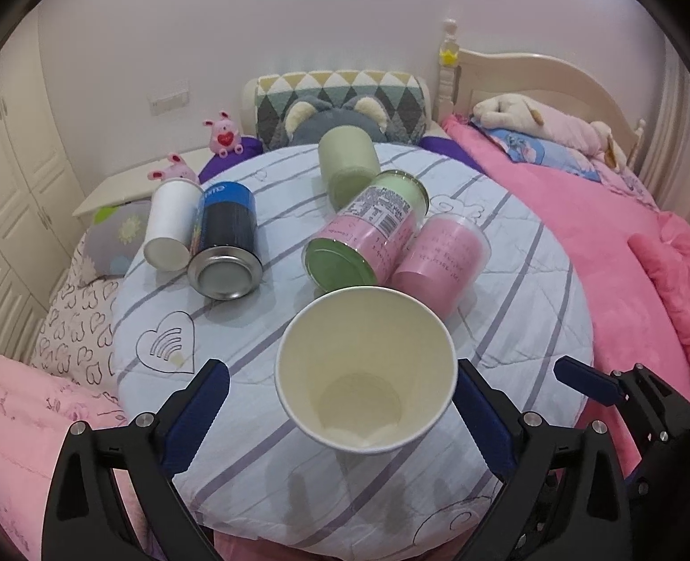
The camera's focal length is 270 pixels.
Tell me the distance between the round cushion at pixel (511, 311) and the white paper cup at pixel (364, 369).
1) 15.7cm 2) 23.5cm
1
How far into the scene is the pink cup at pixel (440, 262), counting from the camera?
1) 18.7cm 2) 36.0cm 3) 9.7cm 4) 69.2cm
1
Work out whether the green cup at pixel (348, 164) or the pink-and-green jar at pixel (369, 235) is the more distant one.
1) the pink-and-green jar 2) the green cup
2
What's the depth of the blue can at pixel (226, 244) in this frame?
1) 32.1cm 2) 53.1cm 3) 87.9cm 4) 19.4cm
4
